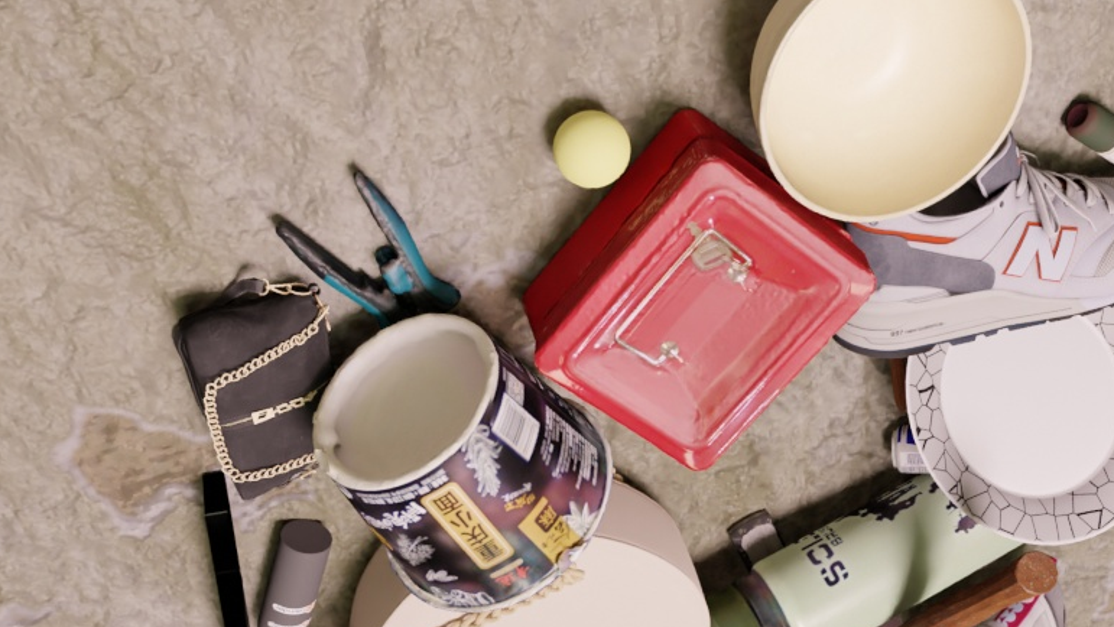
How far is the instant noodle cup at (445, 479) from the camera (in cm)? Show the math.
Opposite edges: (372, 336), (555, 578)
Actual size ≈ 16.0 cm
Apparent size = √((555 − 372)² + (578 − 336)²) = 303 px
Focal length ≈ 1330 px
Distance from the camera = focal length × actual size ÷ apparent size = 1330 × 16.0 ÷ 303 = 70.2 cm
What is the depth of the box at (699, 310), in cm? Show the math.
Opposite edges: (761, 158), (562, 388)
Actual size ≈ 16.9 cm
Apparent size = √((761 − 562)² + (388 − 158)²) = 304 px
Distance from the camera = focal length × actual size ÷ apparent size = 1330 × 16.9 ÷ 304 = 73.9 cm
